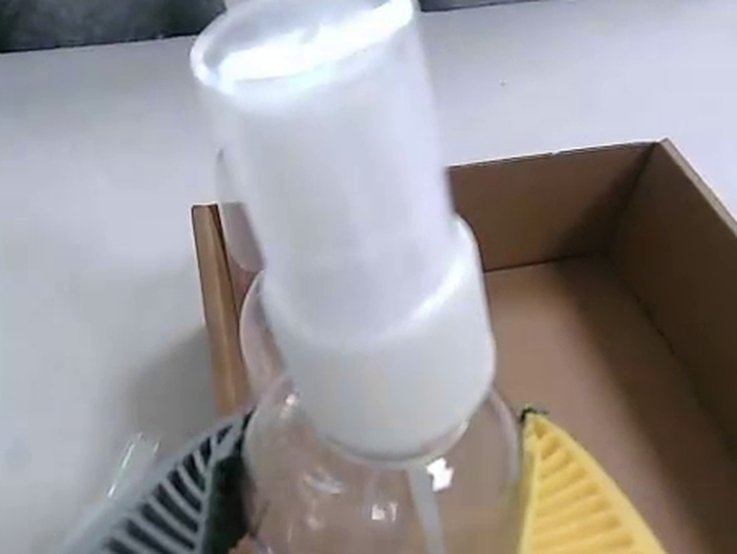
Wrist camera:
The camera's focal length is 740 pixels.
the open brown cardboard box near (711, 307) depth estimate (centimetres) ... 26
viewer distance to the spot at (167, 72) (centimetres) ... 42
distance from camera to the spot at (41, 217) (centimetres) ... 33
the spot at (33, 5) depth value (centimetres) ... 43
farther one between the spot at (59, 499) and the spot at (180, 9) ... spot at (180, 9)
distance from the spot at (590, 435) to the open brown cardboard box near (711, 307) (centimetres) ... 6
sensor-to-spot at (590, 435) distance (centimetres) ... 26
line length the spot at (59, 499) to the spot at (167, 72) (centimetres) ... 26
